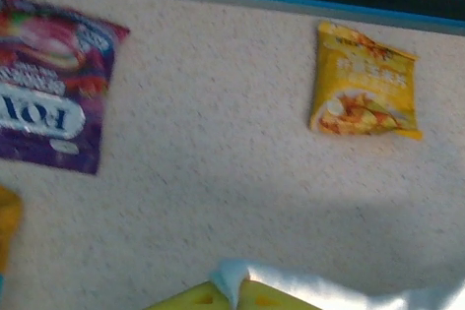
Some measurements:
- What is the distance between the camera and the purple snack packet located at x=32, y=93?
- 337 mm
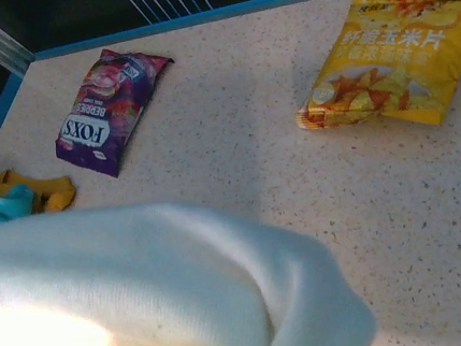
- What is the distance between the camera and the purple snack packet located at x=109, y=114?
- 503 mm
